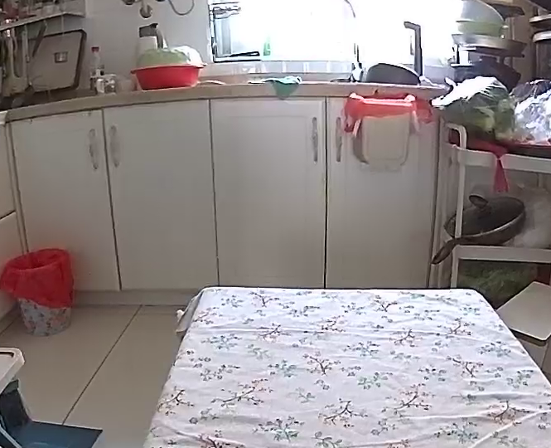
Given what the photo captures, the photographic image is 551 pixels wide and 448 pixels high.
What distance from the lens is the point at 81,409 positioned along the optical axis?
3.979 ft

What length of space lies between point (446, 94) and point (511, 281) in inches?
24.27

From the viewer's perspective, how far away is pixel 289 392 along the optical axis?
588mm

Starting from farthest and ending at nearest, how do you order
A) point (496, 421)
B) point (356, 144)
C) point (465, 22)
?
point (465, 22) > point (356, 144) > point (496, 421)

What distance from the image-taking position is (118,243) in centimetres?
176.4

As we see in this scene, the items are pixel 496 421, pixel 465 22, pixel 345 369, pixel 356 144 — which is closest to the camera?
pixel 496 421

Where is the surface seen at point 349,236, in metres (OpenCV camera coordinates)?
(0.248, 0.037, 1.710)

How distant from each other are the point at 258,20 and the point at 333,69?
0.400m

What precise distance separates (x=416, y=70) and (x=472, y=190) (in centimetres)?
69.9

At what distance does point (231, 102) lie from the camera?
1.621 metres

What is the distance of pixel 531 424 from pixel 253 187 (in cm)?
129.2

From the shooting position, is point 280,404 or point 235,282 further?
point 235,282

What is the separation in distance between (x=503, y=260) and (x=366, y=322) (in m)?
0.884

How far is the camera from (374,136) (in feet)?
4.950

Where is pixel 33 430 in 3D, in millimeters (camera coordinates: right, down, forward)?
(-608, 501, 1100)

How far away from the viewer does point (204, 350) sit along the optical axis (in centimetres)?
68.6

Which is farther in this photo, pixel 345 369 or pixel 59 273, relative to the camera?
pixel 59 273

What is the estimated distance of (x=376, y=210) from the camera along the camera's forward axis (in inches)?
66.06

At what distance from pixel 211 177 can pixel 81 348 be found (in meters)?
0.707

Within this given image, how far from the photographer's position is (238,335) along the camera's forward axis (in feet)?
2.396

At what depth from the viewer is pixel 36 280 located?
154.8 centimetres

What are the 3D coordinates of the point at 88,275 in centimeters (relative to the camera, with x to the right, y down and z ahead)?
(-69.2, 17.5, 179.7)

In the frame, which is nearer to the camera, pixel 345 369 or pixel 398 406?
pixel 398 406
